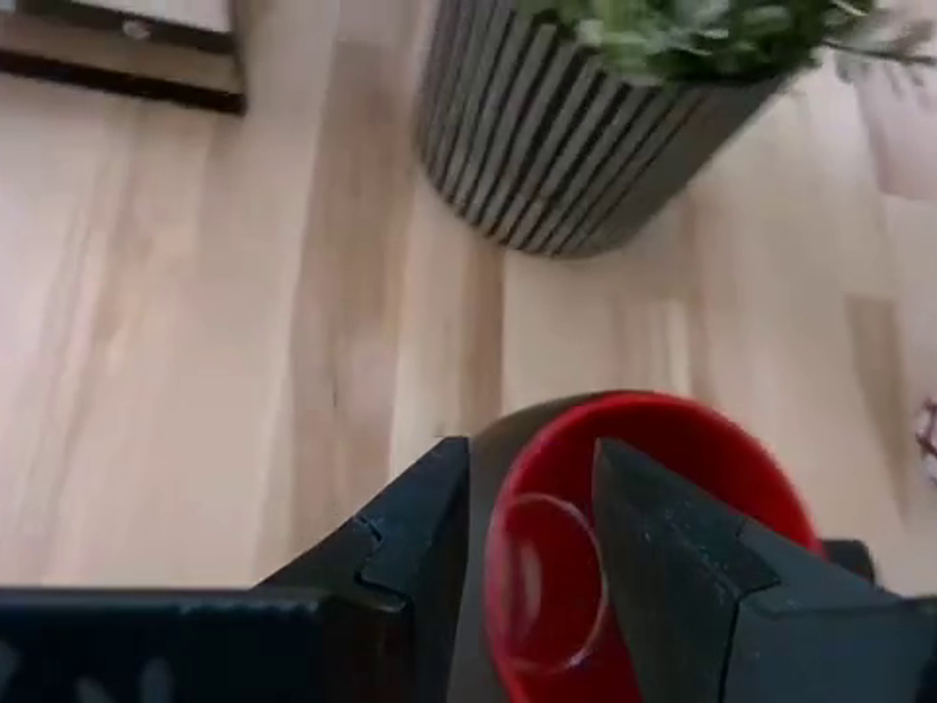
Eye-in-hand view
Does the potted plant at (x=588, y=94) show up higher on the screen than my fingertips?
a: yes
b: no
a: yes
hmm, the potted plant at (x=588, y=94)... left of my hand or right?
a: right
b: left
a: right
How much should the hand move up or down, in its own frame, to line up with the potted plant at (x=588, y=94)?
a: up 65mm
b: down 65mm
a: up 65mm
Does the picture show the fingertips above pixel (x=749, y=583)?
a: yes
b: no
a: yes
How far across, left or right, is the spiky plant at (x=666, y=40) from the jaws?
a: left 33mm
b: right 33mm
b: right 33mm
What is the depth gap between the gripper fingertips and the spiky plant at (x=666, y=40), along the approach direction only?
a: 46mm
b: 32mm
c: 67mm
c: 67mm
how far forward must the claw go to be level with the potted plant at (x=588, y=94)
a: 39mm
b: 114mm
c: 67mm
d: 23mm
b: 114mm
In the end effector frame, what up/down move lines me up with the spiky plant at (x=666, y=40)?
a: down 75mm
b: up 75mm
b: up 75mm
